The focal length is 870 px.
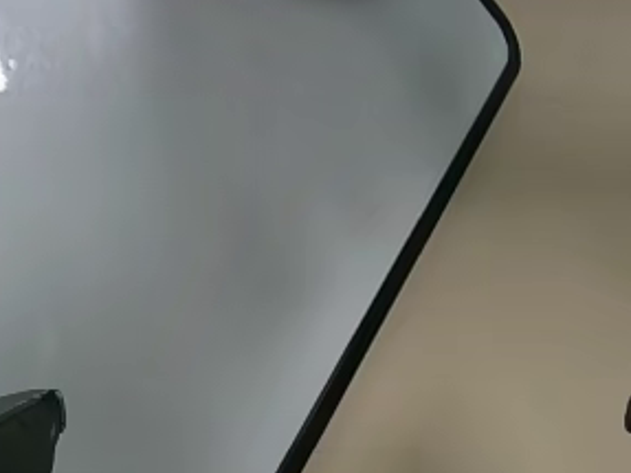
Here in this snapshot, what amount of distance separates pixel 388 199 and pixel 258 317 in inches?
1.86

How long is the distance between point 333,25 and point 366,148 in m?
0.029

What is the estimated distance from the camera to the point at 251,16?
0.187 metres

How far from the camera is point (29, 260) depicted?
0.142 m

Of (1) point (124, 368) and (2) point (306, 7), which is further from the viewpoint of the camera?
(2) point (306, 7)

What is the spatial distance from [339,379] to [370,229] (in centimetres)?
3.5

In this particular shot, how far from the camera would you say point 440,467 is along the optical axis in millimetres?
174

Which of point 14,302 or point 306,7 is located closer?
point 14,302

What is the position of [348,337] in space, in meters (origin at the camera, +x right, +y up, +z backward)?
(0.007, -0.021, -0.177)

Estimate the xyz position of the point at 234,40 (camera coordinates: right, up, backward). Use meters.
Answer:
(-0.017, 0.039, -0.182)

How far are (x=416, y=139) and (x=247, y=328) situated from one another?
7.0 cm

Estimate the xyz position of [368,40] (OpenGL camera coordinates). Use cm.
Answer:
(1.2, 4.4, -20.7)

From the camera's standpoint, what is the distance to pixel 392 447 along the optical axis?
0.177 metres

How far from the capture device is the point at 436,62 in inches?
8.67

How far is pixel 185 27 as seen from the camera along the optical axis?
176 millimetres

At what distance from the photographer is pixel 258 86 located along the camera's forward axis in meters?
0.183

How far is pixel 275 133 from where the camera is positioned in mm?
182

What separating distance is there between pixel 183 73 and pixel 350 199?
0.144 ft

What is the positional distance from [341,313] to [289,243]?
0.059 ft

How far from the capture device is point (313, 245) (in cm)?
17.9
